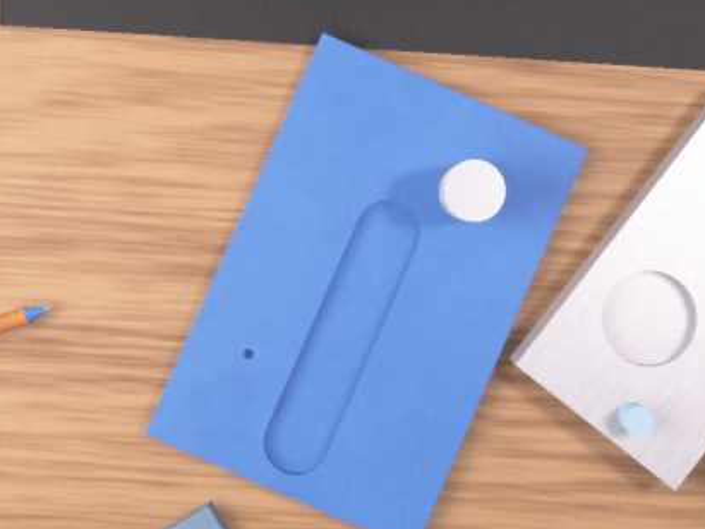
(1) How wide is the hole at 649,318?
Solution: roughly 0.047 m
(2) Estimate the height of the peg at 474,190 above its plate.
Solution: roughly 0.039 m
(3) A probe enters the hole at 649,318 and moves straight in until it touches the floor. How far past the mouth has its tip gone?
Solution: roughly 0.007 m
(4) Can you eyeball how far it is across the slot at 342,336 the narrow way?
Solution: roughly 0.033 m
